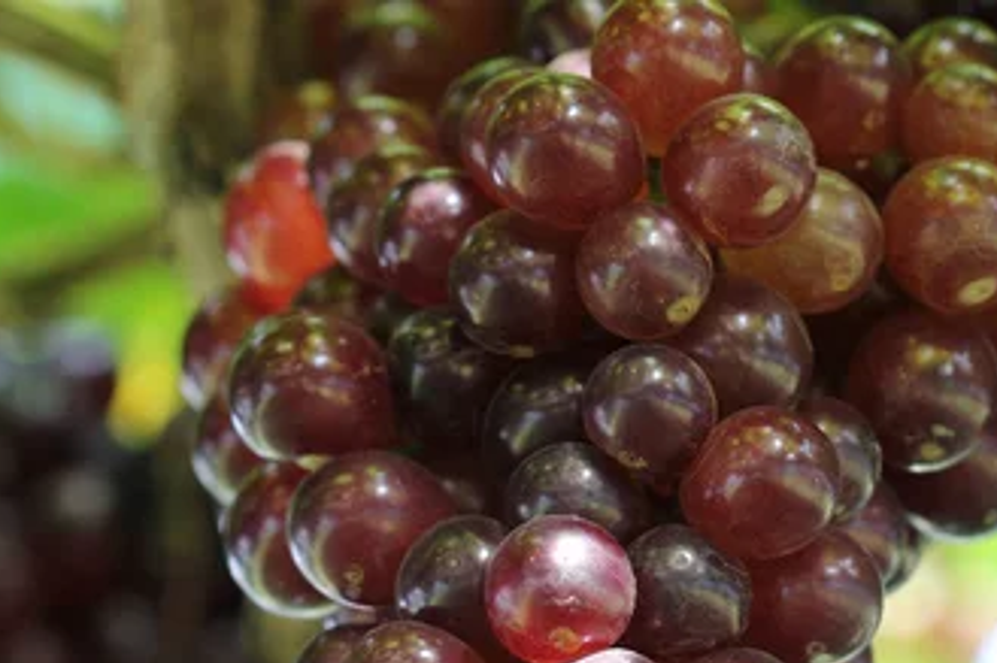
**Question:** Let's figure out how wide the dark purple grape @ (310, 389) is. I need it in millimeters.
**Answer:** Looks like 16 mm.

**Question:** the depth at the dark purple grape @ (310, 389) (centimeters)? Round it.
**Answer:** 34 cm or so.

